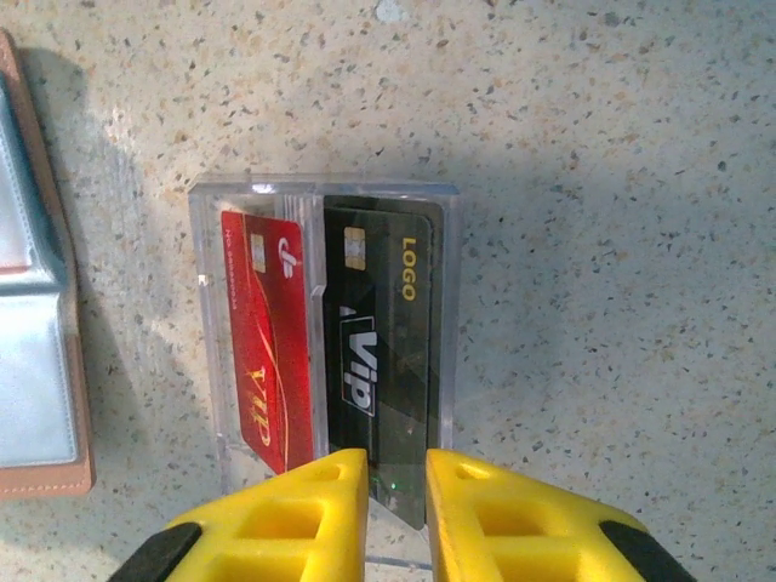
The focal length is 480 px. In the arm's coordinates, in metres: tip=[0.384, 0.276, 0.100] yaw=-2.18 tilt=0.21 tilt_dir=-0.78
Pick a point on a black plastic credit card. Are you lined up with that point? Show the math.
Black plastic credit card: at (382, 338)
Where the gripper would land: (391, 396)
Gap right in the image: about -0.003 m
Gap up in the image: about 0.014 m
Image right, in the arm's axes = (cos(yaw), sin(yaw)) = (cos(-2.18), sin(-2.18)) = (-0.572, -0.820)
Image up, in the arm's axes = (-sin(yaw), cos(yaw)) = (0.820, -0.572)
Move = gap right * image right + gap up * image up = -0.003 * (-0.572, -0.820) + 0.014 * (0.820, -0.572) = (0.013, -0.006) m
Target = tip + move = (0.384, 0.276) + (0.013, -0.006) = (0.397, 0.270) m
Distance to move = sqrt(0.013^2 + (-0.006)^2) = 0.014 m
Lined up (within 0.02 m)? 0.014 < 0.02, so yes
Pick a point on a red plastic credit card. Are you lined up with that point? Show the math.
Red plastic credit card: at (270, 338)
Where the gripper would land: (391, 396)
Gap right in the image: about -0.035 m
Gap up in the image: about 0.008 m
Image right, in the arm's axes = (cos(yaw), sin(yaw)) = (cos(-2.18), sin(-2.18)) = (-0.572, -0.820)
Image up, in the arm's axes = (-sin(yaw), cos(yaw)) = (0.820, -0.572)
Move = gap right * image right + gap up * image up = -0.035 * (-0.572, -0.820) + 0.008 * (0.820, -0.572) = (0.027, 0.024) m
Target = tip + move = (0.384, 0.276) + (0.027, 0.024) = (0.411, 0.300) m
Distance to move = sqrt(0.027^2 + 0.024^2) = 0.036 m
Lined up (within 0.02 m)? 0.036 >= 0.02, so no
